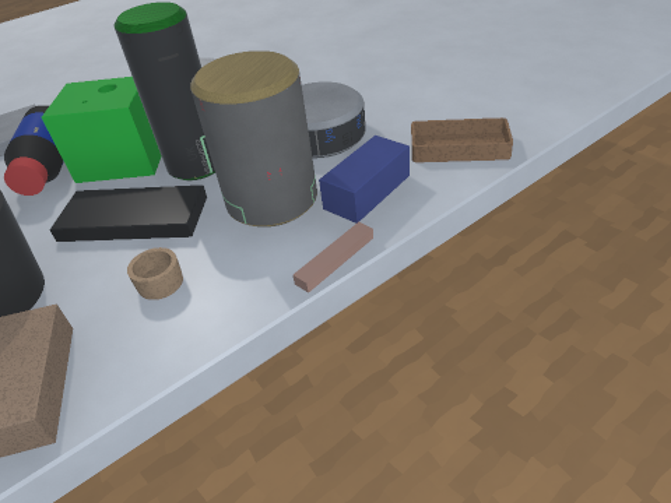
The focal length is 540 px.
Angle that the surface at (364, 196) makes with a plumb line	1°
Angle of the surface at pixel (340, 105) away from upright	90°
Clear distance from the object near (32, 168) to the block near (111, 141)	0.008 m
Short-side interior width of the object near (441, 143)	0.038 m
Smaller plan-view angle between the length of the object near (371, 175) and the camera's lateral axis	52°
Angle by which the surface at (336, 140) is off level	90°
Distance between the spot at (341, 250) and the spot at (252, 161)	0.086 m
